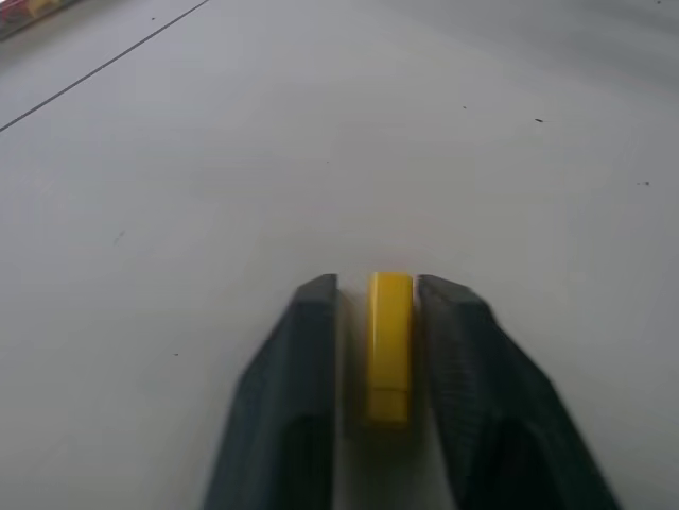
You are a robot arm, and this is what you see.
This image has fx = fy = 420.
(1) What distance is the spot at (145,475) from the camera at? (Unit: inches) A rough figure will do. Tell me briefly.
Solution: The spot at (145,475) lies at roughly 3 in from the camera.
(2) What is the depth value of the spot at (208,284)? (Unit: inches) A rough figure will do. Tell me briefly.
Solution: The spot at (208,284) has a depth from the camera of 4 in.
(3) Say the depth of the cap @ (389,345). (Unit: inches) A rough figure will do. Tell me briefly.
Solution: The distance from the camera to the cap @ (389,345) is 3 in.
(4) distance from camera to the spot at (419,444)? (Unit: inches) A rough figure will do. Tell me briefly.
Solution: The distance from the camera to the spot at (419,444) is 3 in.
